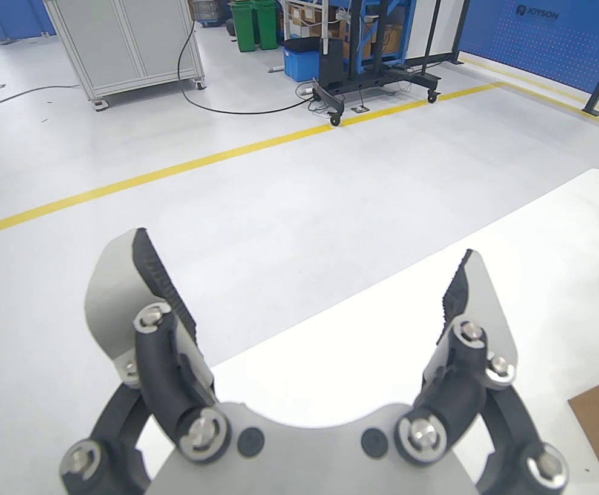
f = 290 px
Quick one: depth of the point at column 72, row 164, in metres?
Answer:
1.78 m
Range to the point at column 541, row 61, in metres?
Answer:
2.42 m
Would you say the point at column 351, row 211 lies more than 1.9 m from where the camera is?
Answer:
no
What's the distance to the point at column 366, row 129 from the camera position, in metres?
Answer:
2.02 m
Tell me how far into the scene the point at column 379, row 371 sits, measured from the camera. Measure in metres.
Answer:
0.32 m
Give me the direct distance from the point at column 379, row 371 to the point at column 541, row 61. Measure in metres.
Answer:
3.59 m
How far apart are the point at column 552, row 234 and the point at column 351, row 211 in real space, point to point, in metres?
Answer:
1.00 m
